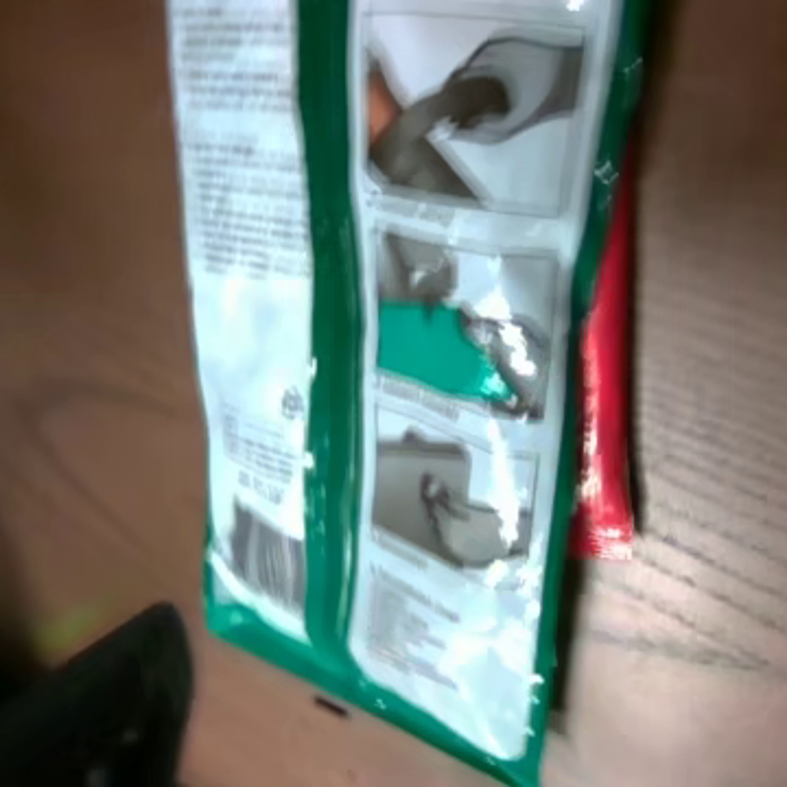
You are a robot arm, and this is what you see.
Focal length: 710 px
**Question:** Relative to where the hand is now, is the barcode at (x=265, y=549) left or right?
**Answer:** left

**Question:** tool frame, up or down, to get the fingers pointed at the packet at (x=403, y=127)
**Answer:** up

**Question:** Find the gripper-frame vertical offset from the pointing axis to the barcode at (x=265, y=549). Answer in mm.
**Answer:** down 72 millimetres

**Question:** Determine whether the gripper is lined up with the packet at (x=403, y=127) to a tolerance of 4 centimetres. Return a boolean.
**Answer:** false

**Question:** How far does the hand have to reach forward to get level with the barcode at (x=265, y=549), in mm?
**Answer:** roughly 117 millimetres

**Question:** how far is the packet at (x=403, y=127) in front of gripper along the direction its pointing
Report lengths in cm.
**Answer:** roughly 10 centimetres

